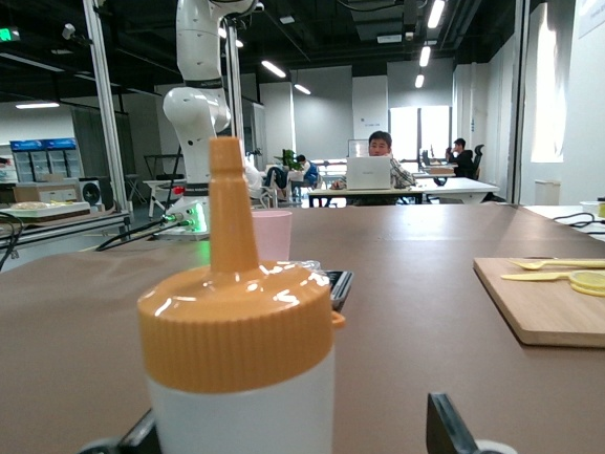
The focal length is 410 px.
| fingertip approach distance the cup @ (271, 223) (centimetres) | 40.4 |
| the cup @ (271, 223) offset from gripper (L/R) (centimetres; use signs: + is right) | -7.8 |
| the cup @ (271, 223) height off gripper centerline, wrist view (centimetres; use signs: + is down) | -5.3 |
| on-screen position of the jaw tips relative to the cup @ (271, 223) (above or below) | below |
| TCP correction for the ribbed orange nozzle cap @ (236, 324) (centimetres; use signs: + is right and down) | (-1.5, -4.9) |
